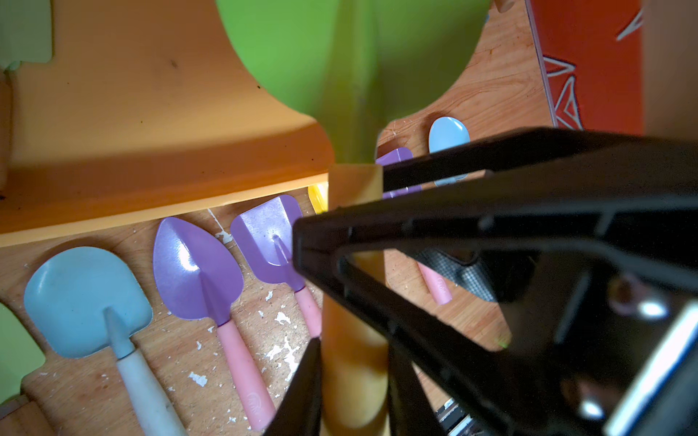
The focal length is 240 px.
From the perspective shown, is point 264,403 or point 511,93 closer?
point 264,403

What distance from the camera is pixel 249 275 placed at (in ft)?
0.882

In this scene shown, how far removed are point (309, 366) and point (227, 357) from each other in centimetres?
23.5

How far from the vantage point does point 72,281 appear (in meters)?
0.211

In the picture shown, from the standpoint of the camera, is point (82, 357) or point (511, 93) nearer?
point (82, 357)

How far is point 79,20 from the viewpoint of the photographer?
0.679 feet

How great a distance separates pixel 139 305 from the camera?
228 mm

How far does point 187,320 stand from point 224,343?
43 mm

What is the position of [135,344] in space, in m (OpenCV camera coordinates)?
(-0.209, 0.121, 0.235)

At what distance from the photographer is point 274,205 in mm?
258

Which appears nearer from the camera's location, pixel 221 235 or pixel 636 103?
pixel 221 235

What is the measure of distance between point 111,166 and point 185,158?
57 mm

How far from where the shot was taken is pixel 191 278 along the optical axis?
24.1 centimetres

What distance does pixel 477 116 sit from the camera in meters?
0.378

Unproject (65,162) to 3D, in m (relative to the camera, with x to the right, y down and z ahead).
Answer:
(-0.246, -0.038, 0.208)

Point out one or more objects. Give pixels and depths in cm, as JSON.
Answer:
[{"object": "storage box", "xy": [150, 176], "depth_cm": 23.1}]

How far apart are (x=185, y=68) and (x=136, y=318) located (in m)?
0.228

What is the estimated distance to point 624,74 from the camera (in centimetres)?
39.8
